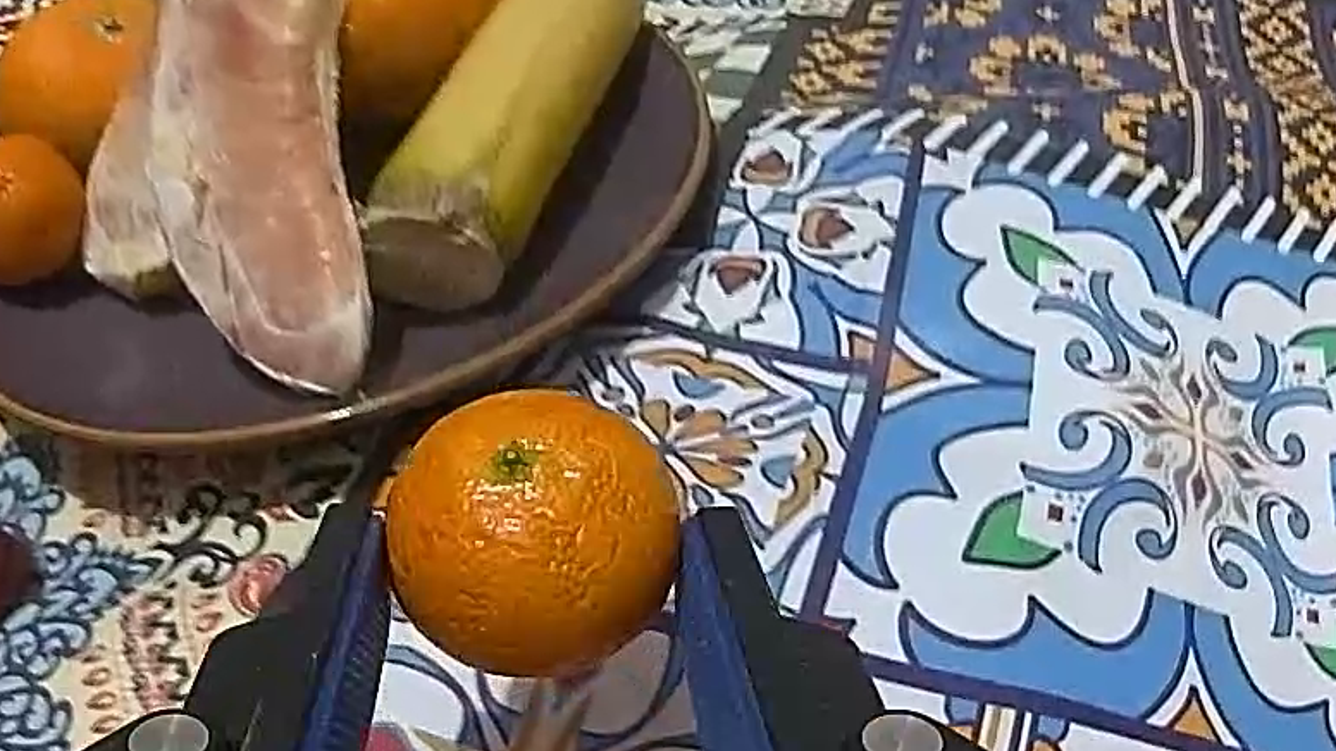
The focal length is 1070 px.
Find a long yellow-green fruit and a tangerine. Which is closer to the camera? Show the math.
Long yellow-green fruit: pixel (451, 211), depth: about 20.0 cm
Tangerine: pixel (529, 522), depth: about 11.1 cm
Depths: 11.1 < 20.0
Answer: tangerine
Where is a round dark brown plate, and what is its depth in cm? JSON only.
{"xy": [98, 366], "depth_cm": 22.6}
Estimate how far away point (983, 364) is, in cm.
18.9
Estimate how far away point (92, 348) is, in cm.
23.2
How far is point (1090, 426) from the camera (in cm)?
17.4
